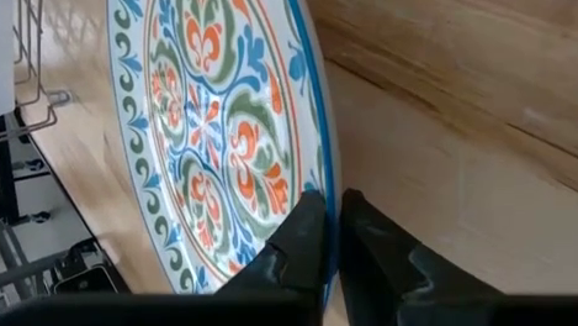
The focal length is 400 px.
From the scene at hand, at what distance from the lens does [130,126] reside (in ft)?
0.731

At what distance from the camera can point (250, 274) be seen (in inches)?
2.43

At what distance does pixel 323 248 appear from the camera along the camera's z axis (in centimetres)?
7.2

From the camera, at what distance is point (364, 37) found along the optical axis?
127 millimetres

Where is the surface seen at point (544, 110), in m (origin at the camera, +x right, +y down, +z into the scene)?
(0.063, -0.013, 0.096)

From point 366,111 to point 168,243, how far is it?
0.467ft

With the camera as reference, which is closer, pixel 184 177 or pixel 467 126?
pixel 467 126

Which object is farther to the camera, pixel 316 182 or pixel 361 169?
pixel 361 169

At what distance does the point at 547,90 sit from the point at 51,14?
15.77 inches

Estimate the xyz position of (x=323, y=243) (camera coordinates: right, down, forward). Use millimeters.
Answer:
(6, 15, 74)

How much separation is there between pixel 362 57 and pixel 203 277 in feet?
0.439

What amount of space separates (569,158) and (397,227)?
5.2 cm

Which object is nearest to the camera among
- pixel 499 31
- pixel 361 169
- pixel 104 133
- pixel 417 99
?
pixel 499 31

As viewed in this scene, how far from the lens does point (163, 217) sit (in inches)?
8.81

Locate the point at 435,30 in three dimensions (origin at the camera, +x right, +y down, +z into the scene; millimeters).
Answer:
(42, -38, 110)

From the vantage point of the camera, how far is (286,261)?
0.066m

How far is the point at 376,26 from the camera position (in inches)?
4.85

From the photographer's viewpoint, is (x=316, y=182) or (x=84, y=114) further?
(x=84, y=114)

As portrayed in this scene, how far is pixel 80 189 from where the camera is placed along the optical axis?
0.415 metres

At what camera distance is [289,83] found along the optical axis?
10.7cm

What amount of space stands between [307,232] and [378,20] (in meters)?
0.078

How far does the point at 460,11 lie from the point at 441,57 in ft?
0.042

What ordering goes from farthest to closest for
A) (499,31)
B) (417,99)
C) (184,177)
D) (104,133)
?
(104,133) > (184,177) > (417,99) > (499,31)
